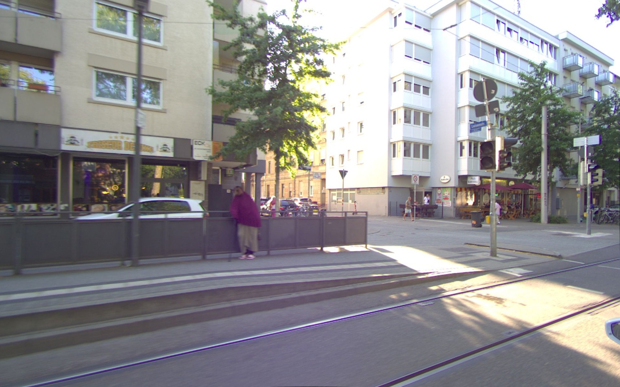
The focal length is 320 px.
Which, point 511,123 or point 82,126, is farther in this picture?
point 511,123

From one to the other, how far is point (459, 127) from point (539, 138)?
217 inches

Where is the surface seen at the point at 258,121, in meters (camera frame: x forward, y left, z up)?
(11.61, 1.98, 2.61)

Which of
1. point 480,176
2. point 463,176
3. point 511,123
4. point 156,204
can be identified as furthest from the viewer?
point 480,176

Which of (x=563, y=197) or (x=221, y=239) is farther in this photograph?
(x=563, y=197)

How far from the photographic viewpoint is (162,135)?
12.4 m

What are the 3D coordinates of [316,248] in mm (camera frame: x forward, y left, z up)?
(7908, -95, -1252)

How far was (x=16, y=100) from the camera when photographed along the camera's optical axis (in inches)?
449

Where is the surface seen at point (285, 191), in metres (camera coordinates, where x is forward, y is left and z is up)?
(44.06, 3.69, 0.59)

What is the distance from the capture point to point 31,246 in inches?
200

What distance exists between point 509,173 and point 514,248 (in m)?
22.8

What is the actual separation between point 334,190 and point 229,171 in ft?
58.2

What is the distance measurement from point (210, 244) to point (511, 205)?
1227 inches

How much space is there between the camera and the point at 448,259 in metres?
7.75

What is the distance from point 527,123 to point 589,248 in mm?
16090

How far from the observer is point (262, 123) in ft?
35.1

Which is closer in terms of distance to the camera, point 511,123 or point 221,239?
point 221,239

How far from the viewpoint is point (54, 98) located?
39.3ft

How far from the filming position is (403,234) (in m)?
12.9

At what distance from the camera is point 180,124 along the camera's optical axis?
1444 cm

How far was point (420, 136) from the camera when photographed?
2748 centimetres

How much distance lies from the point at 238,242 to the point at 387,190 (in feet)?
73.5

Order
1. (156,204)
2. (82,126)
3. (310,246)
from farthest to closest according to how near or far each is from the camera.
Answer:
(82,126) > (156,204) > (310,246)
